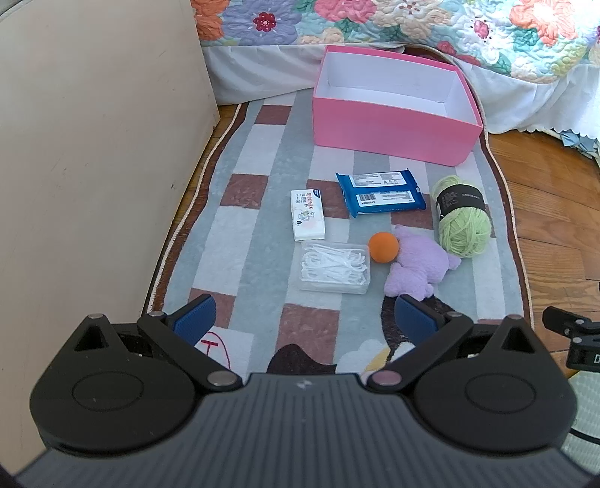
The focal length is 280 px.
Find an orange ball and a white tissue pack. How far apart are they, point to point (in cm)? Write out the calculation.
Orange ball: pixel (383, 246), depth ~ 35.7 cm
White tissue pack: pixel (308, 214), depth ~ 38.8 cm
Offset across the image ~ 10.7 cm
Depth offset = 38.8 - 35.7 = 3.1 cm
Distance = sqrt(offset across the image**2 + depth offset**2) = sqrt(10.7**2 + 3.1**2) = 11.1 cm
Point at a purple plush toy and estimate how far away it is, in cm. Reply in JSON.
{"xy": [416, 264], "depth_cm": 34.4}
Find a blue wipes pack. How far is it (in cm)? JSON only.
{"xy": [381, 193], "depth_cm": 40.1}
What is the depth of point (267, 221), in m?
0.409
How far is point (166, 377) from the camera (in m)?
0.056
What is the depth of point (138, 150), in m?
0.304
